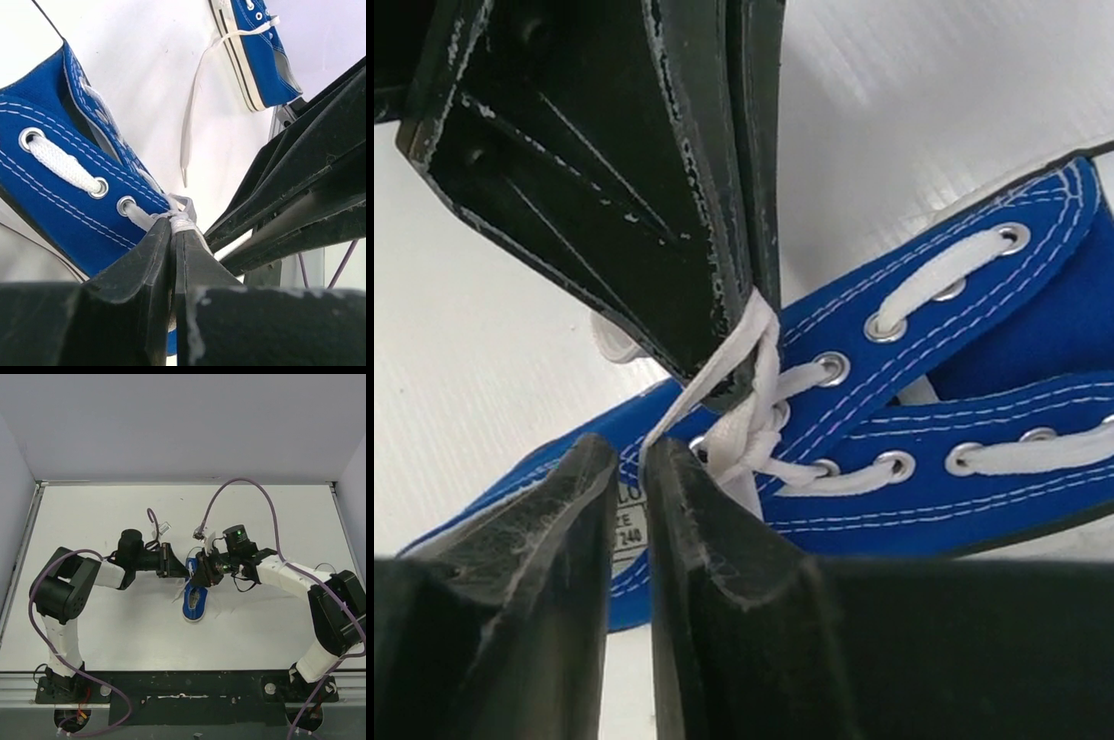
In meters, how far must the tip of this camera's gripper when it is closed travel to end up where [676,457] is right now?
0.022

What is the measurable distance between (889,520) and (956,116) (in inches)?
4.75

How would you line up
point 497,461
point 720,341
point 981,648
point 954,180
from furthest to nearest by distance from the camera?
point 497,461 → point 954,180 → point 720,341 → point 981,648

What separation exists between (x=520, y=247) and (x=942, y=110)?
0.455ft

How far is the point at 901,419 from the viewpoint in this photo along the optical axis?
0.157 m

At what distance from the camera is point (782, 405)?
0.514 feet

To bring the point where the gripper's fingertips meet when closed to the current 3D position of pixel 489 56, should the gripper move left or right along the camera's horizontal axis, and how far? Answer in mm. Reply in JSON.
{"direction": "left", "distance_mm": 18}

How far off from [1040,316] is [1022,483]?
38mm

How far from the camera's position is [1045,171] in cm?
17.2

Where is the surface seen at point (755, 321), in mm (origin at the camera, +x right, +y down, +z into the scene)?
(2, -9, 130)

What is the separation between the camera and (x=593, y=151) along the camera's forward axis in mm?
121

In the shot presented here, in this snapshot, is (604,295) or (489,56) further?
(604,295)

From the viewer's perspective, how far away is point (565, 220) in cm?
13.2

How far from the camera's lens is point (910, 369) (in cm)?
15.5

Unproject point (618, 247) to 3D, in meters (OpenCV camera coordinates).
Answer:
(-0.025, -0.024, 0.130)

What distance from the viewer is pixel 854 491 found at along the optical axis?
160mm

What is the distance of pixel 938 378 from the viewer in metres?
0.162

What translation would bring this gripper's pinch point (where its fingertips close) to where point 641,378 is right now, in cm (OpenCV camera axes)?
(-1.1, -1.5, 8.6)

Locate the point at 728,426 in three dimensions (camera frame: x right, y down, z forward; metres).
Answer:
(-0.004, 0.012, 0.141)

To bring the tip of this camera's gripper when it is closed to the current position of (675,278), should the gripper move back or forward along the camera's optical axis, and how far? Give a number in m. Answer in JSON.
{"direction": "back", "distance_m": 0.019}

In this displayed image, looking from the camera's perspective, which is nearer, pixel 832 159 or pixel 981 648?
pixel 981 648

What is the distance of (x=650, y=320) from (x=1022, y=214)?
90mm

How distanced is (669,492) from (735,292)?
40 millimetres

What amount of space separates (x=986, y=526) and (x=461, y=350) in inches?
7.81

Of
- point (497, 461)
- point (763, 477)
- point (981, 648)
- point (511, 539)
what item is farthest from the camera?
point (497, 461)

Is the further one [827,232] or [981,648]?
[827,232]

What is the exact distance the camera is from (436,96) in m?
0.113
